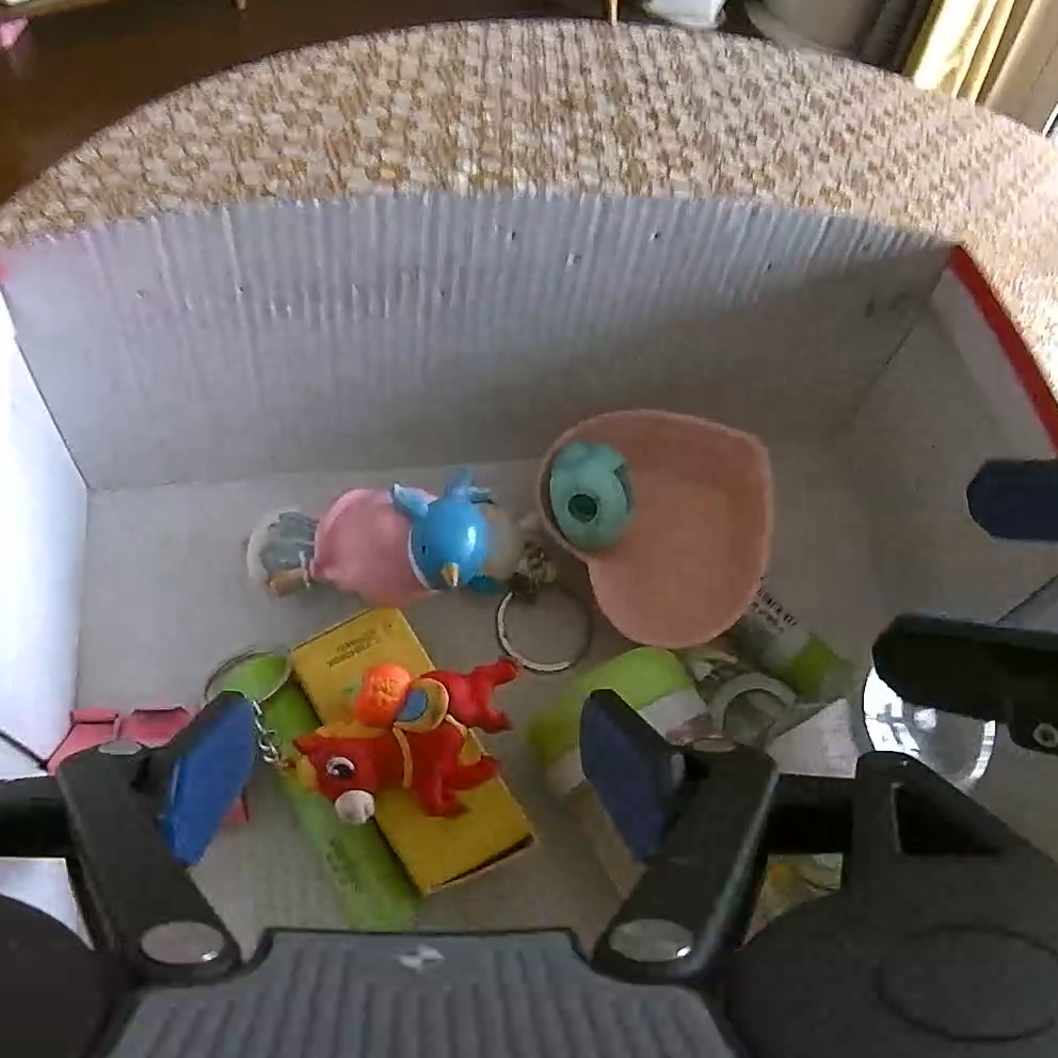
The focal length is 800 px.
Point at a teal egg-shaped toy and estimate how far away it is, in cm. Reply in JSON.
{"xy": [589, 486], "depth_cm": 21.2}
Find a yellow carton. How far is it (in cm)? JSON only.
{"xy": [441, 852], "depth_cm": 17.3}
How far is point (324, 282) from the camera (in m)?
0.19
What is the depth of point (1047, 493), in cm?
12.7
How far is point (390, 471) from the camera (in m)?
0.26
